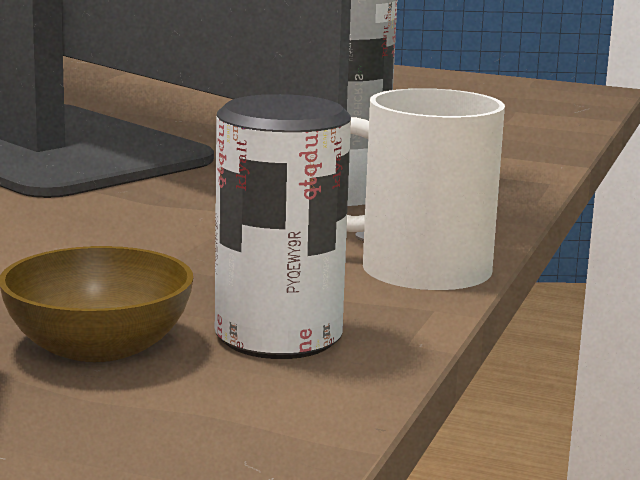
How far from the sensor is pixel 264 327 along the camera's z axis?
66.7 cm

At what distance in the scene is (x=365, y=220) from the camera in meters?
0.803

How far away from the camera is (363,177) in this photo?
0.932 meters

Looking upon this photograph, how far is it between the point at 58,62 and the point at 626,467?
1.381 meters

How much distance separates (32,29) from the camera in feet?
3.211

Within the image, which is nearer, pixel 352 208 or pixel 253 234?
pixel 253 234

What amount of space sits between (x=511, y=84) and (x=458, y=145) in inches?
24.53

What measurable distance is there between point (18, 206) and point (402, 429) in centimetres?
40.0

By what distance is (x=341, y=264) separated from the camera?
2.228ft

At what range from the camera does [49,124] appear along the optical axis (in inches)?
39.69

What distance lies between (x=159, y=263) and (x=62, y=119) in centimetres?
34.2

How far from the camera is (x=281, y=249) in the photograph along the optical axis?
654 mm

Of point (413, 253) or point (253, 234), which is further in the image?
point (413, 253)

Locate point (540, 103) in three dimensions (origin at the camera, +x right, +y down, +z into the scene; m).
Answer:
(0.207, -0.128, 1.276)

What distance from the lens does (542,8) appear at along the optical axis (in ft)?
10.620

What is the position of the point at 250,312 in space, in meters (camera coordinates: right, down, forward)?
(-0.034, 0.036, 0.667)

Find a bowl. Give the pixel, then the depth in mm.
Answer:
[96, 288], 715 mm

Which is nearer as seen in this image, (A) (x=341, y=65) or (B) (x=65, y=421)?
(B) (x=65, y=421)
